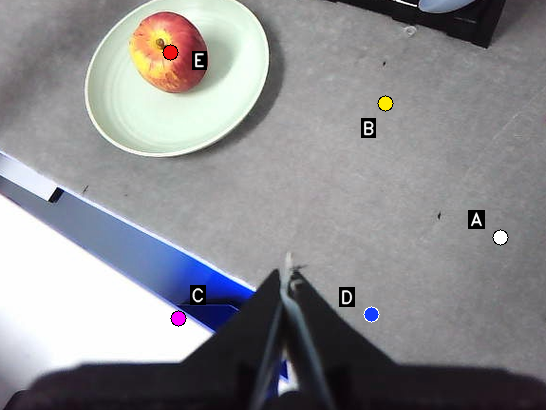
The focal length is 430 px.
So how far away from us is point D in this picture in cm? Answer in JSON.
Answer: {"result_cm": 35.7}
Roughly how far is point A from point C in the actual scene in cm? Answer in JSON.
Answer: {"result_cm": 28.6}
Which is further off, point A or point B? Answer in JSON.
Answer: {"result": "point B"}
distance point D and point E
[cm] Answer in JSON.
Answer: {"result_cm": 29.8}
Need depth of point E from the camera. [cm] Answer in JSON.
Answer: {"result_cm": 40.4}
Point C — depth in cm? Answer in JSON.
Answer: {"result_cm": 38.8}
